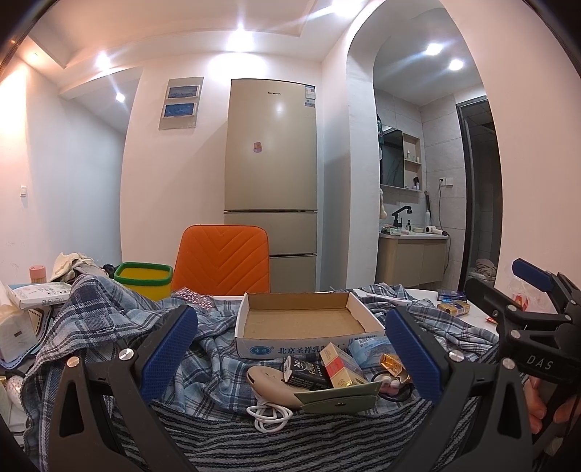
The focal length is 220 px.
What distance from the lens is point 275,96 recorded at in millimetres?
1114

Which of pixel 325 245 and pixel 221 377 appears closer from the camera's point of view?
pixel 221 377

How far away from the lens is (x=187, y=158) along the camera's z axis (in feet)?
4.933

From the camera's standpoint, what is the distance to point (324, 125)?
169.8cm

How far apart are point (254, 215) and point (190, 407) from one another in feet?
3.452

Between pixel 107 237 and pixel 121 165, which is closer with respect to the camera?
pixel 107 237

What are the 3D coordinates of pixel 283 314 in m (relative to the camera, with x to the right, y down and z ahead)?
(-0.013, 0.154, 0.463)

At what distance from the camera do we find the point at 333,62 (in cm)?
140.7

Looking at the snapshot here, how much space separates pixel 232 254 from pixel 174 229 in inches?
41.48

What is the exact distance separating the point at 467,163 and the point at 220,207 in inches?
89.20

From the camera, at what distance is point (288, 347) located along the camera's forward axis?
30.4cm

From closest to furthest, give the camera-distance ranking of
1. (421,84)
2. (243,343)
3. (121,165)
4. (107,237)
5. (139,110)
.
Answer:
(243,343) → (139,110) → (421,84) → (107,237) → (121,165)

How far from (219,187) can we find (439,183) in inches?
82.78

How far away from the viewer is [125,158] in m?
1.365

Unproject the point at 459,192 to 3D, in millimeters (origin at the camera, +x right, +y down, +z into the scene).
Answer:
(1614, -471, 1631)

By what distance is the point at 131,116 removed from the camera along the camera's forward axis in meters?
1.316

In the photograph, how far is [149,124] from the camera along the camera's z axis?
1377mm

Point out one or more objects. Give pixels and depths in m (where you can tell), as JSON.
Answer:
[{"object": "empty cardboard tray", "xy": [309, 320], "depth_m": 0.442}, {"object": "blue plaid shirt", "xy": [109, 320], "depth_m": 0.133}, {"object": "grey striped cloth", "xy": [232, 439]}, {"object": "orange chair", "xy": [223, 261], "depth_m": 0.763}, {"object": "beige fridge", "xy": [271, 163], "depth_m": 1.168}, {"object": "white cable", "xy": [271, 418]}]
